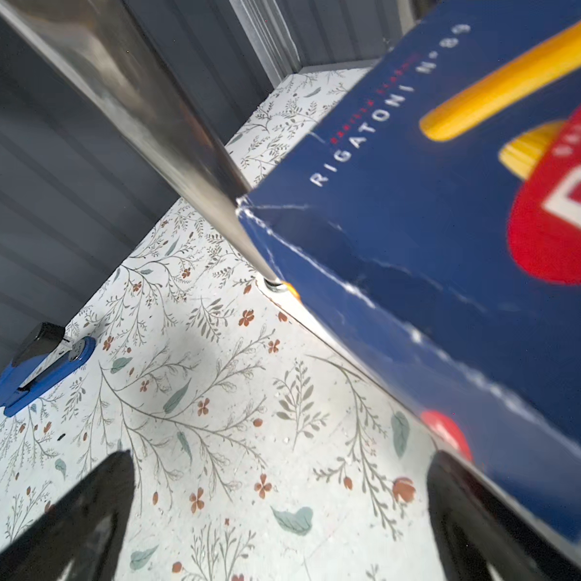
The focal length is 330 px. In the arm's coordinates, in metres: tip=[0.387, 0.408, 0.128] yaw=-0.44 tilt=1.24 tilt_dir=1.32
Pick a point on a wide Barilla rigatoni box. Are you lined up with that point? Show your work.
Wide Barilla rigatoni box: at (507, 221)
Where the gripper would land, going straight down: (380, 521)
Error right in the image ≈ 0.073 m
Error up in the image ≈ 0.031 m
Image right, in the arm's axes = (cos(yaw), sin(yaw)) = (cos(-0.44), sin(-0.44)) = (0.905, -0.426)
Image up, in the arm's axes = (-sin(yaw), cos(yaw)) = (0.426, 0.905)
Move = error right × image right + error up × image up = 0.073 × (0.905, -0.426) + 0.031 × (0.426, 0.905) = (0.079, -0.003) m
Target = tip + move = (0.387, 0.408) + (0.079, -0.003) = (0.466, 0.405) m
Distance to move = √(0.079² + (-0.003)²) = 0.079 m
Lined up (within 0.02 m)? 0.079 ≥ 0.02, so no
